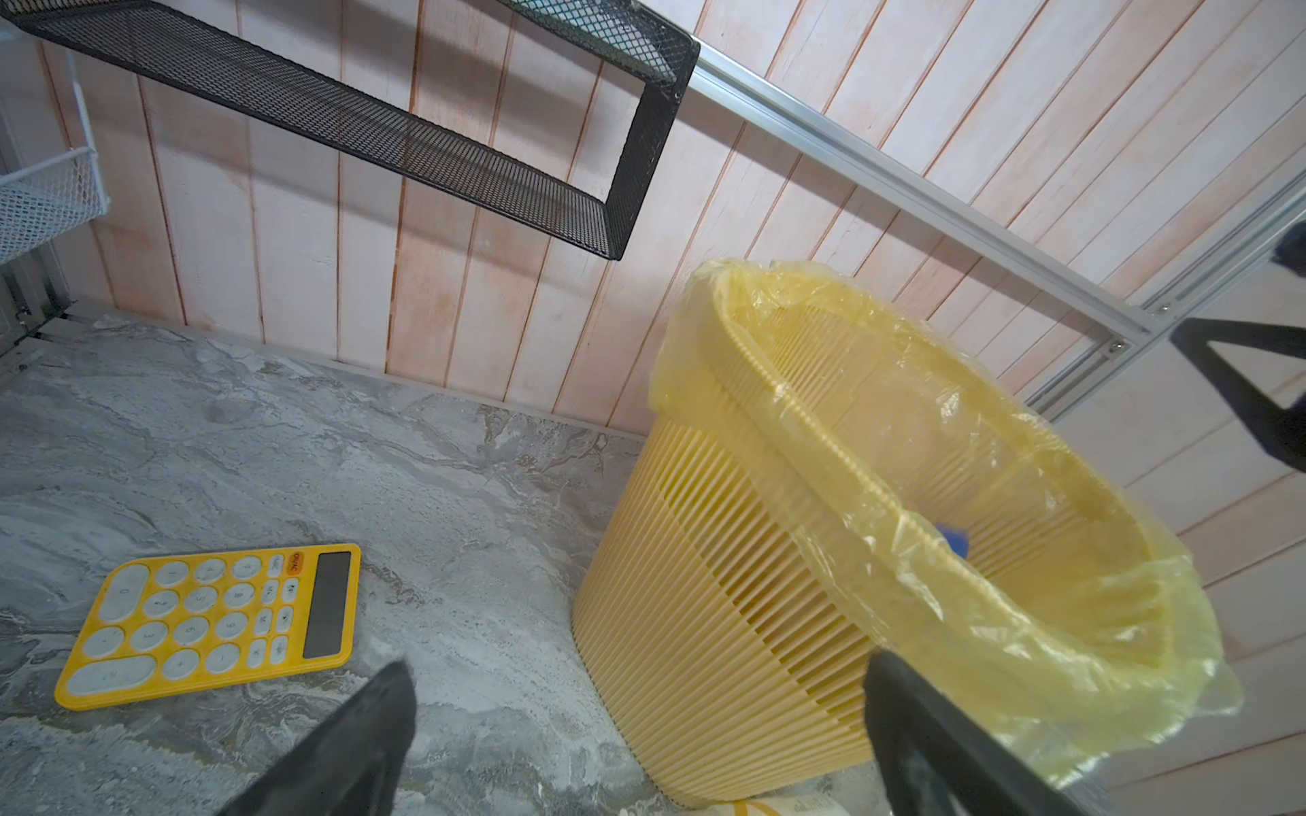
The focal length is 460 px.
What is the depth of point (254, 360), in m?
0.45
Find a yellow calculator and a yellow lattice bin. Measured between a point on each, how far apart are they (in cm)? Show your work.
Yellow calculator: pixel (201, 621), depth: about 28.8 cm
Yellow lattice bin: pixel (832, 437), depth: about 17.2 cm
Offset across the image: about 36.8 cm
Depth offset = 28.8 - 17.2 = 11.6 cm
Straight-line distance = sqrt(offset across the image^2 + depth offset^2) = sqrt(36.8^2 + 11.6^2) = 38.6 cm
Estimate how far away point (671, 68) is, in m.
0.27
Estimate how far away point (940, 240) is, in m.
0.52
